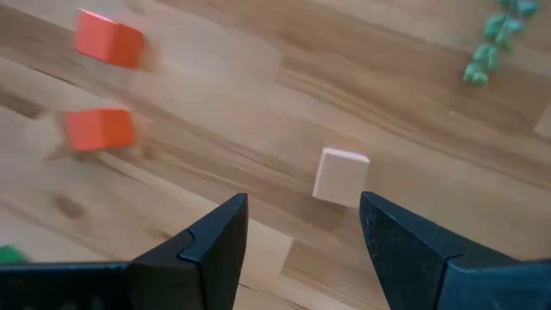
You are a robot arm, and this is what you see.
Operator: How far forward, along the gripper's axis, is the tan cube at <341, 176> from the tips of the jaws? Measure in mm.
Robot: 65
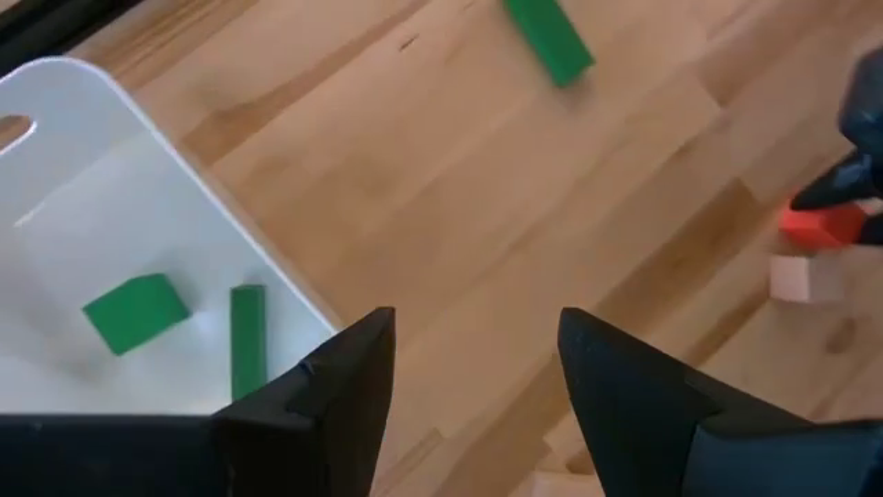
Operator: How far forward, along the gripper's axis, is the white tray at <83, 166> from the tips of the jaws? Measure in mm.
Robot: 147
